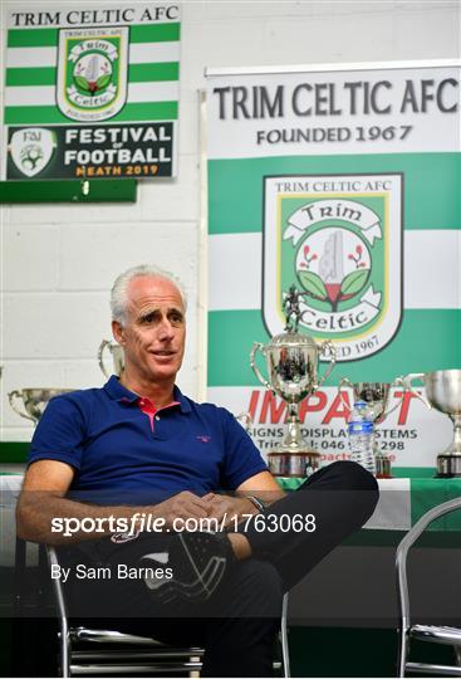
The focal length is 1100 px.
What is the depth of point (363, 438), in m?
2.643
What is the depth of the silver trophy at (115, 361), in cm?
324.2
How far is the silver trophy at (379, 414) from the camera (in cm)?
288.3
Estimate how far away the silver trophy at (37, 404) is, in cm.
314.3
